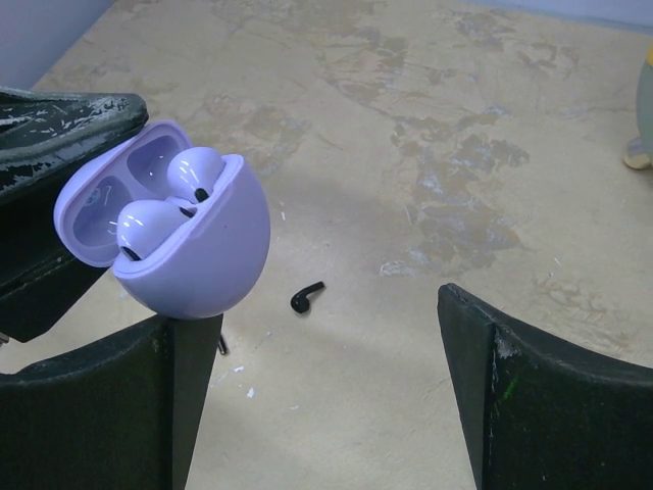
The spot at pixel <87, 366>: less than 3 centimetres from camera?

no

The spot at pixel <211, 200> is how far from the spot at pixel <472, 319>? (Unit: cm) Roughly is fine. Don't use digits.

eight centimetres

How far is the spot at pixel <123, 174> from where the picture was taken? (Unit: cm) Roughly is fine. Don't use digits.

ten centimetres

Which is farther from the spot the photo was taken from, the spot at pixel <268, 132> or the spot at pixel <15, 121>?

the spot at pixel <268, 132>

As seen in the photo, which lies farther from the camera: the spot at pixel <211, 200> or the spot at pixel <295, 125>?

the spot at pixel <295, 125>

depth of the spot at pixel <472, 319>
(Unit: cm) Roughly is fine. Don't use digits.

eleven centimetres

